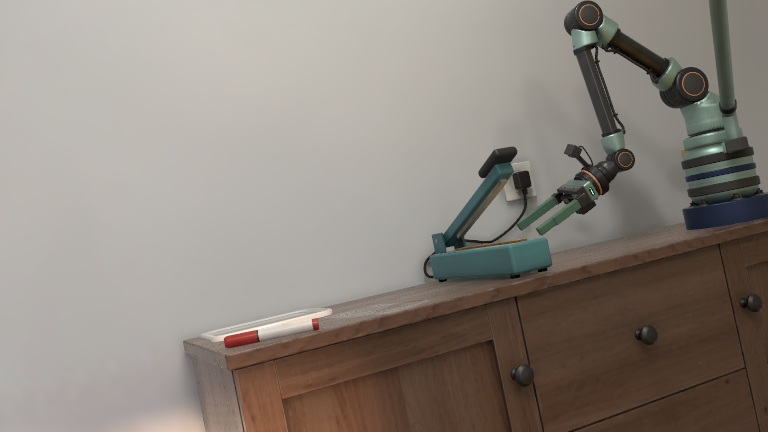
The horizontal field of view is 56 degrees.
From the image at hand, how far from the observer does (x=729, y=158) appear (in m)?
1.444

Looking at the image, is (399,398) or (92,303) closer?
(399,398)

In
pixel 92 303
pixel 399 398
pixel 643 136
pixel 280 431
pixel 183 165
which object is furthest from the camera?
pixel 643 136

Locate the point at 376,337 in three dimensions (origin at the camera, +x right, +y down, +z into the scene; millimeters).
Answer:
(-11, 178, 1051)

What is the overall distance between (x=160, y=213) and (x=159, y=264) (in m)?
0.096

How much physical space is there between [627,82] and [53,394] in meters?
1.484

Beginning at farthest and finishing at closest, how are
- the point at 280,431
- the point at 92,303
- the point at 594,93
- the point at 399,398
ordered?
the point at 594,93 > the point at 92,303 > the point at 399,398 > the point at 280,431

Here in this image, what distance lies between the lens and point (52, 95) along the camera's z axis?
4.255 feet

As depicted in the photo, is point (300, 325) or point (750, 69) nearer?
point (300, 325)

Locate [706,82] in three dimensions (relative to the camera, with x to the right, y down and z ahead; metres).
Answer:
(0.666, -0.276, 1.482)

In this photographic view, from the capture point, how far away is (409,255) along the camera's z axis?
1540 millimetres

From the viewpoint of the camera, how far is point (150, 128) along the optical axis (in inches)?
53.46

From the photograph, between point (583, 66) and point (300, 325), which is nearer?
point (300, 325)

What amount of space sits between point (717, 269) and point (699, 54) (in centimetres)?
85.2

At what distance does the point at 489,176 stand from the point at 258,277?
493 mm

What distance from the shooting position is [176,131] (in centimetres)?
137.6

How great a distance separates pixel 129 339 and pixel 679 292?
0.996m

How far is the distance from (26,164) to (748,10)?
190.5 centimetres

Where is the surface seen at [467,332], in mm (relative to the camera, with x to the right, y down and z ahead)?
(129, 180, 1111)

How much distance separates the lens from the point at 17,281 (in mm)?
1241

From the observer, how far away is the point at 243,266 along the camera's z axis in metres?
1.397

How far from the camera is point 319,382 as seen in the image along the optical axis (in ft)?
3.315

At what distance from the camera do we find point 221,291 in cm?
137.6
